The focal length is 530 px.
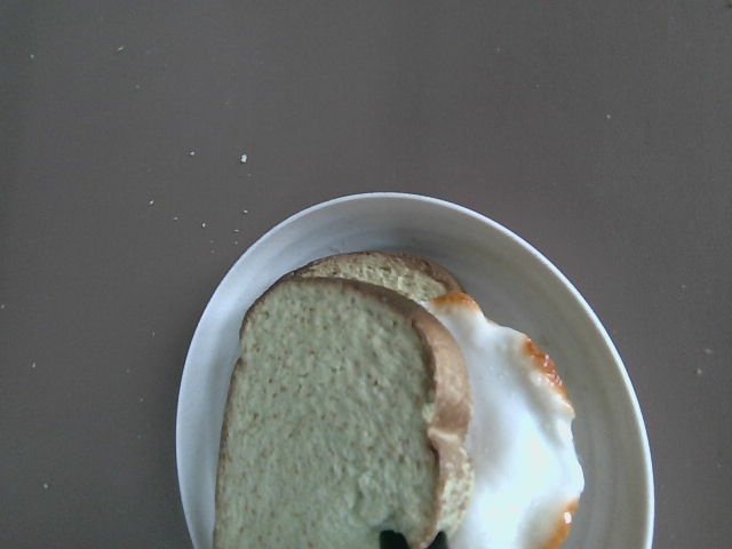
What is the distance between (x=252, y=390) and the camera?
8.39 inches

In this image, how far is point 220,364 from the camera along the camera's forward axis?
0.252m

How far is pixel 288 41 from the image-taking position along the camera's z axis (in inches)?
10.82

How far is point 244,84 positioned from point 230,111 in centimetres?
1.7

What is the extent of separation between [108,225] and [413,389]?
25.6cm

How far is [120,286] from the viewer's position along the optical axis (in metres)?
0.324

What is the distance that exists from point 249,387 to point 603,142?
16.6cm

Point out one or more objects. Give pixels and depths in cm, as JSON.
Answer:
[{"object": "top slice", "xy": [343, 413], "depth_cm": 17.9}]

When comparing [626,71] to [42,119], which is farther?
[42,119]

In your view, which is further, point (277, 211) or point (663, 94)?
point (277, 211)

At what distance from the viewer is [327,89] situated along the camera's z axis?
0.260 m

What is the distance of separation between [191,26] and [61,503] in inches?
12.10

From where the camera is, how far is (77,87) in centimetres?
36.7

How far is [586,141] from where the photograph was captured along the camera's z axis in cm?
19.8

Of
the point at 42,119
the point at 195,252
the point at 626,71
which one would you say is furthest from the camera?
the point at 42,119

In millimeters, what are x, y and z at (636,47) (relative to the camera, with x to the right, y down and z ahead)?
(98, -82, 193)

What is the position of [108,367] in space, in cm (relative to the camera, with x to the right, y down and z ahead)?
(-15.9, 5.8, 32.4)

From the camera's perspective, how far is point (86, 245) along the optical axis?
0.345 m
